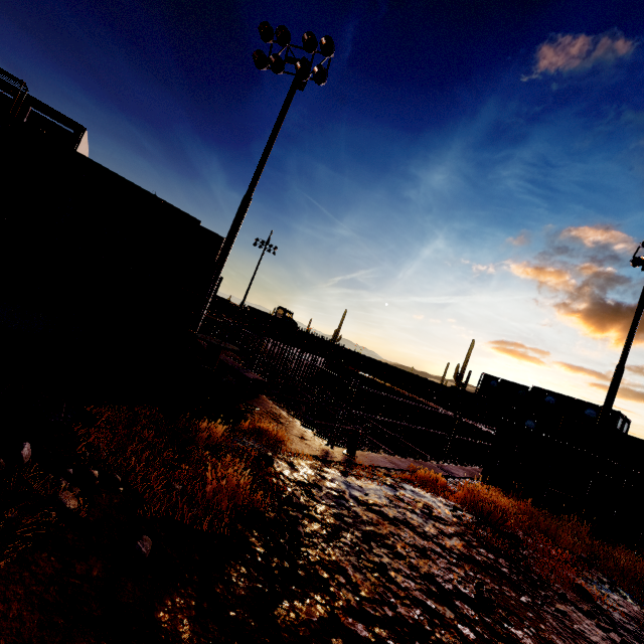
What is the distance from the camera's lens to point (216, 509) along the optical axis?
279cm

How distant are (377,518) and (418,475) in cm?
260

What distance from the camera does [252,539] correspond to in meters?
2.80

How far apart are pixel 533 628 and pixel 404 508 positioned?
1.80 m

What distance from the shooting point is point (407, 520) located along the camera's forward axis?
4320mm

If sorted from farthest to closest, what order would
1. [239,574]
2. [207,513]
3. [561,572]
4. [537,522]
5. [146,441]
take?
[537,522] → [561,572] → [146,441] → [207,513] → [239,574]

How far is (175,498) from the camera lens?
2777 mm

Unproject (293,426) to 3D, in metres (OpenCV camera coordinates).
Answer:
(-0.58, 2.12, 6.56)

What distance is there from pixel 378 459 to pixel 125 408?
4730 millimetres

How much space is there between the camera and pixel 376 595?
107 inches

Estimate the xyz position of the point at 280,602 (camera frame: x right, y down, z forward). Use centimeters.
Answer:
(-29, 198, 227)

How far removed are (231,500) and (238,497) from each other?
11cm

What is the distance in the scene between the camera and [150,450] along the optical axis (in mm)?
3475

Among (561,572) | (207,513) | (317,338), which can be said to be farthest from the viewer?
(317,338)

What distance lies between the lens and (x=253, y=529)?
293cm

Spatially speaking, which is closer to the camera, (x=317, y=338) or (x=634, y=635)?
(x=634, y=635)

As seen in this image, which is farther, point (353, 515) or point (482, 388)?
point (482, 388)

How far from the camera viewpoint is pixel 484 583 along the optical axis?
3.55 m

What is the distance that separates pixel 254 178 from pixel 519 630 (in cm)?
1266

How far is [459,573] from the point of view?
356cm

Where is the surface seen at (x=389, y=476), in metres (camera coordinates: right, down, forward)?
(1.24, 2.81, 5.87)

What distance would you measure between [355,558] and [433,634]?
81 cm

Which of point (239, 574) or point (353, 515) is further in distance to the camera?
point (353, 515)
